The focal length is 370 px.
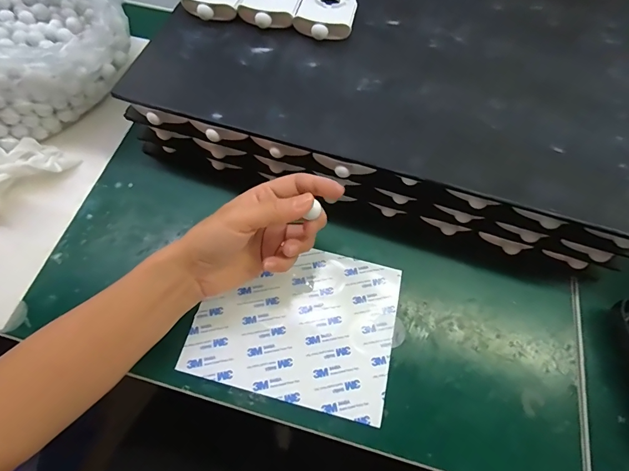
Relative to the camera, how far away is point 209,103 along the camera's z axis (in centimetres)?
33.0

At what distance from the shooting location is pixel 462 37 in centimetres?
38.1

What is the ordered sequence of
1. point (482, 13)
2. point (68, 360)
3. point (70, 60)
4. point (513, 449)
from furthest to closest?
point (482, 13) → point (70, 60) → point (513, 449) → point (68, 360)

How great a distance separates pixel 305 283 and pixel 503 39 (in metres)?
0.326

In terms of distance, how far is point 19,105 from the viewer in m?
0.346

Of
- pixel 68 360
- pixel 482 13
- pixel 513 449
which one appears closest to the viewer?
pixel 68 360

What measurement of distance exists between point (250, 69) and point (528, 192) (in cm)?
27.1

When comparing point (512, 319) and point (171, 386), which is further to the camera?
point (512, 319)

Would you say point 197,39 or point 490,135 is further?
point 197,39

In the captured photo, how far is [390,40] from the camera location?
377 mm

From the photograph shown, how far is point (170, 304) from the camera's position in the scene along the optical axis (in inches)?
11.18

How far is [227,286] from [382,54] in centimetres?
27.4

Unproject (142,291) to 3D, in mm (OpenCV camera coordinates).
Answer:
(-129, 41, 274)

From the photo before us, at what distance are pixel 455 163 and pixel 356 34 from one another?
0.179 metres

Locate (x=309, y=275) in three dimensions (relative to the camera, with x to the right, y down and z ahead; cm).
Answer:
(-0.5, 3.8, 35.4)

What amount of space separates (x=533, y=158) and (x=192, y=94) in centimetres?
30.8

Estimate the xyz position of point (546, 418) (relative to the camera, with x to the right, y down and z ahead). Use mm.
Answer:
(188, 147, 312)

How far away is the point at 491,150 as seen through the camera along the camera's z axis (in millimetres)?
321

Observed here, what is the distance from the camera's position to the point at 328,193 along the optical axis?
0.292 metres

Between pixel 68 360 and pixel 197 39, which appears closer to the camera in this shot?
pixel 68 360

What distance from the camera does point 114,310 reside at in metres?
0.271

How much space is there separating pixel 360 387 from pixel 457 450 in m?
0.088

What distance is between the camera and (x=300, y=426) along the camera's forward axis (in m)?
0.304
